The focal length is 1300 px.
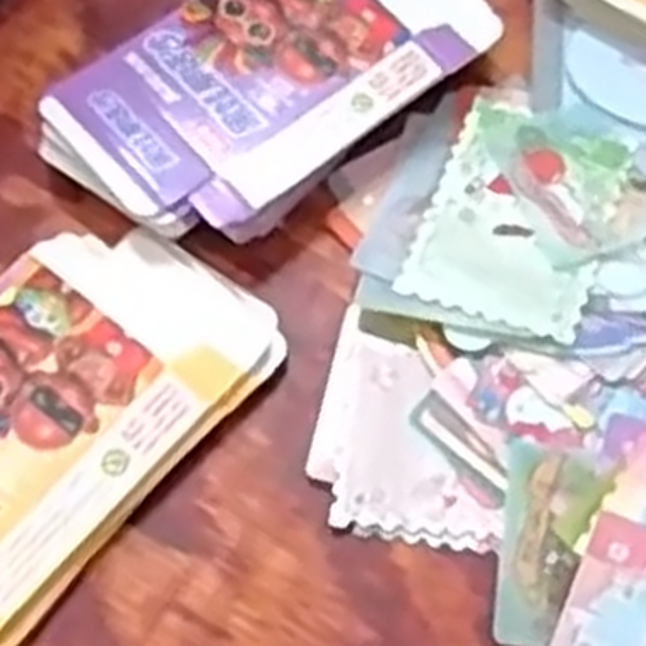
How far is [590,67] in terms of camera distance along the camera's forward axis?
1.566 ft

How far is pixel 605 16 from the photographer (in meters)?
0.490

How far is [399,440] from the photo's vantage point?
42.5 cm

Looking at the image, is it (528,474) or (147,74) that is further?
(147,74)

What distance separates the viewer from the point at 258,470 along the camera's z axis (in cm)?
43.0

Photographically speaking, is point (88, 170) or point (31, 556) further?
point (88, 170)

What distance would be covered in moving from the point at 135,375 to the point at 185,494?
0.136 ft

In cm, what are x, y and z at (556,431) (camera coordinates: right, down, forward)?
(7.6, 3.5, 42.0)

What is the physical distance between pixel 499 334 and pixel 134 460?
0.124 metres

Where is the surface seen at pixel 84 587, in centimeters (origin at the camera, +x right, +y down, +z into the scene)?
(-7.2, 8.0, 41.6)

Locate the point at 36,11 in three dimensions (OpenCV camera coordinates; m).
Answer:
(-0.110, -0.120, 0.505)

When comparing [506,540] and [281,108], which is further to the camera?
[281,108]

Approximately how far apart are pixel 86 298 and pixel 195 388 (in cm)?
5.0

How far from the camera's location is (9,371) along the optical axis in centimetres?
42.9

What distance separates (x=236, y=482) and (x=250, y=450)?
0.038 ft

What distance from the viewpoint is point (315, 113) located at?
0.444 metres

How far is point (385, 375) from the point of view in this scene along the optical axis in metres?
0.435

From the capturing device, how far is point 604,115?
0.466m

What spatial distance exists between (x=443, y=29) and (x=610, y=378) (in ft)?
0.465

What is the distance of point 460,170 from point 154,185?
0.352ft

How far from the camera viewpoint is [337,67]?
0.456 meters
